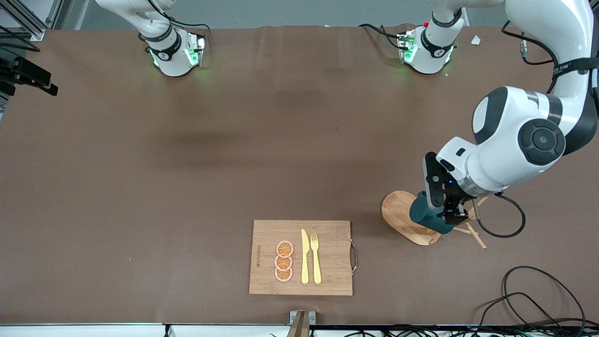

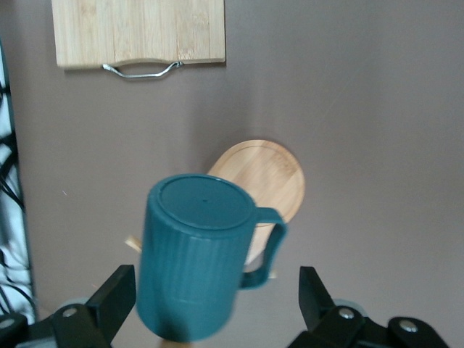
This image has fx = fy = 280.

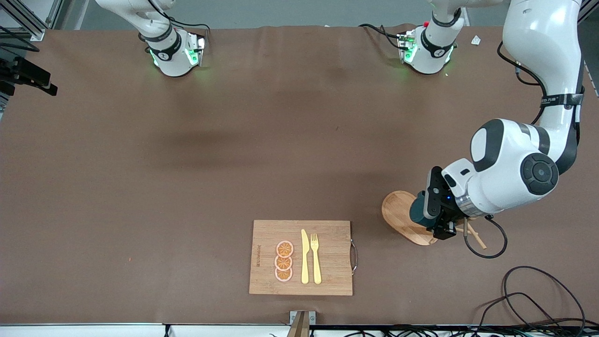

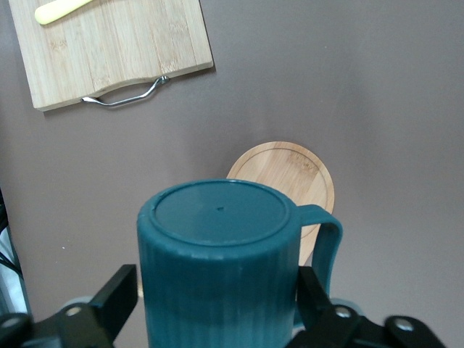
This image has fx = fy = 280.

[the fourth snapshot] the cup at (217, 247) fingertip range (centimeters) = 6.9
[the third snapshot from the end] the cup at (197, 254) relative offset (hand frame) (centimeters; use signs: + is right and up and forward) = [-1.1, 1.7, 0.3]
